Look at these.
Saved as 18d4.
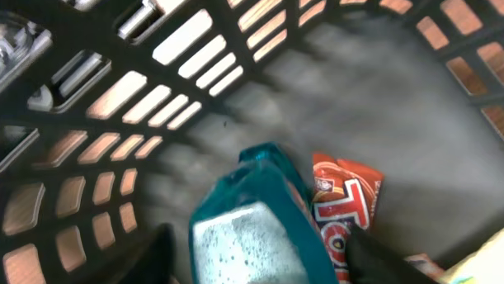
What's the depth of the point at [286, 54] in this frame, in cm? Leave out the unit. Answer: 18.9
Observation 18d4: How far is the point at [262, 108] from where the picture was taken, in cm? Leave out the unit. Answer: 19.5
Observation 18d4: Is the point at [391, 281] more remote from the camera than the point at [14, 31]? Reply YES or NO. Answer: NO.
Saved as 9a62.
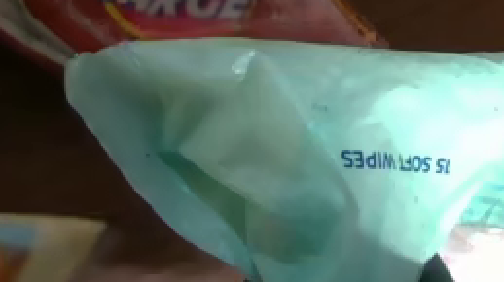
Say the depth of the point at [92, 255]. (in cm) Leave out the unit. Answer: 13.4
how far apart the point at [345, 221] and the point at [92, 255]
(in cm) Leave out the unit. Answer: 7.3
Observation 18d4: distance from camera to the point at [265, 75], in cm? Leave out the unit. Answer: 19.2
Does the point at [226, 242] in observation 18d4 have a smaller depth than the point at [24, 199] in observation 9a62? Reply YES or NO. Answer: YES.
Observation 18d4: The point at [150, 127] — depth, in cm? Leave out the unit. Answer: 15.2
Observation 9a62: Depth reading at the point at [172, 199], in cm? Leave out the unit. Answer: 9.0
